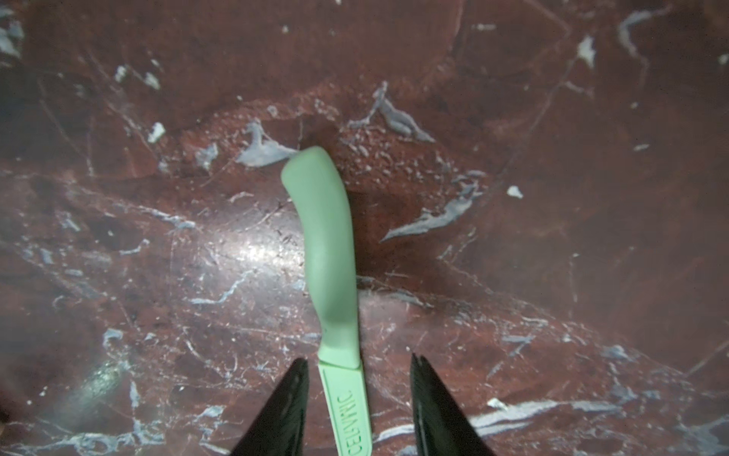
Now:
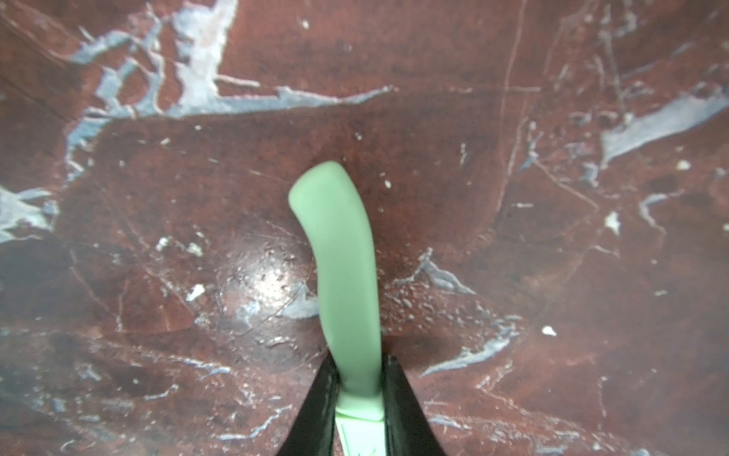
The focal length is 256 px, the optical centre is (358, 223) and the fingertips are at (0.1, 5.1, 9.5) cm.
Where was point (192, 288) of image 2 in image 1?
[152, 127]
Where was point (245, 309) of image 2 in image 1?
[204, 153]
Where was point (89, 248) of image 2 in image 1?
[54, 78]
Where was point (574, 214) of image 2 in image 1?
[542, 39]
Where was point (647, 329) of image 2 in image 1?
[624, 194]
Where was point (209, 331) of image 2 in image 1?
[172, 178]
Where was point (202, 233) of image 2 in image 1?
[157, 61]
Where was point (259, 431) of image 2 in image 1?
[227, 296]
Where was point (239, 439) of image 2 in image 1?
[209, 304]
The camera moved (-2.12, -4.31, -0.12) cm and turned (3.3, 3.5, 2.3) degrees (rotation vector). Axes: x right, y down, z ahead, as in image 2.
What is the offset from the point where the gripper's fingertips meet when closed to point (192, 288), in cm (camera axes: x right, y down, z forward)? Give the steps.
In image 1: (152, 127)
Lens distortion: small
With the camera's turn undone = (152, 127) rotated by (-3.3, -3.5, -2.3) degrees = (126, 148)
Shift in y = 148 − 288 = -140 px
Pixels from centre = 148 − 223 = -75 px
Depth = (focal length × move down − pixels from centre × move ahead) ÷ shift = (256 × (-4.31) − (-75) × (-0.12)) ÷ (-140) = (-1103.36 − 9) ÷ (-140) = -1112.36 ÷ (-140) = 7.9 cm
Right of the camera = (x − centre x) × depth ÷ focal length = (192 − 358) × 7.9 ÷ 256 = -5.1 cm
Down from the camera = (y − centre y) × depth ÷ focal length = (288 − 223) × 7.9 ÷ 256 = 2.0 cm
Offset = (right, down, depth) − fingertips = (-5.1, 2.0, 7.9) − (0.1, 5.1, 9.5) = (-5.2, -3.1, -1.6) cm
Between the fingers? no
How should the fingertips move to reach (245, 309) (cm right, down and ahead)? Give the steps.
In image 1: (204, 153)
Lens distortion: small
With the camera's turn undone = (204, 153) rotated by (-3.3, -3.5, -2.3) degrees = (182, 173)
Shift in y = 173 − 309 = -136 px
Pixels from centre = 173 − 223 = -50 px
Depth = (focal length × move down − pixels from centre × move ahead) ÷ shift = (256 × (-4.31) − (-50) × (-0.12)) ÷ (-136) = (-1103.36 − 6) ÷ (-136) = -1109.36 ÷ (-136) = 8.2 cm
Right of the camera ≈ -3.6 cm
Down from the camera ≈ 2.5 cm
Offset = (right, down, depth) − fingertips = (-3.6, 2.5, 8.2) − (0.1, 5.1, 9.5) = (-3.7, -2.6, -1.3) cm
Between the fingers? no
